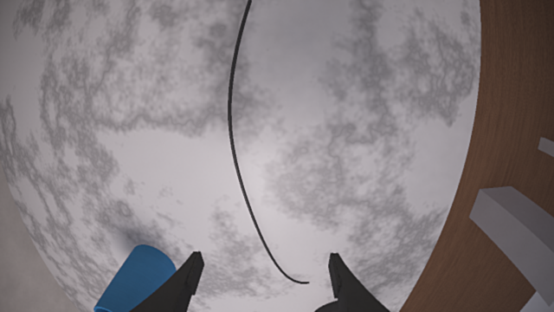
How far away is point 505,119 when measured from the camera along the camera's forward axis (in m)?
0.812

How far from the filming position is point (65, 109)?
19.5cm

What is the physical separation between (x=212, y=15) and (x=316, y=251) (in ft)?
0.859

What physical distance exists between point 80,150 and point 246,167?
0.685 feet

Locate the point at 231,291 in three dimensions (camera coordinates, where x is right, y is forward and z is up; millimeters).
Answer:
(-62, 280, -186)

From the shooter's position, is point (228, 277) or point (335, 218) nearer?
point (335, 218)

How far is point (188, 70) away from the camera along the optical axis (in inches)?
7.27

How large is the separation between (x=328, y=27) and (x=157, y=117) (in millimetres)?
172

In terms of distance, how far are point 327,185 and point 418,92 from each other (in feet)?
0.412

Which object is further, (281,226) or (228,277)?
(228,277)

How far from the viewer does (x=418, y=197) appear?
0.224 m

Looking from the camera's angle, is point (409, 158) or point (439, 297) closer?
point (409, 158)

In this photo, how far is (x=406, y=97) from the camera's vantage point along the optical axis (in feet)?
0.617

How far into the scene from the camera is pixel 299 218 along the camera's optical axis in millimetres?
234

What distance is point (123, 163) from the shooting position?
0.217 m

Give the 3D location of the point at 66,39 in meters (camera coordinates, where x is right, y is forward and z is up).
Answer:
(-0.242, 0.166, 0.134)

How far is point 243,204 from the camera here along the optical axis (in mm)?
229

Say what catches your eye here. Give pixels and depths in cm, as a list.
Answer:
- mug (136, 279): 20.3 cm
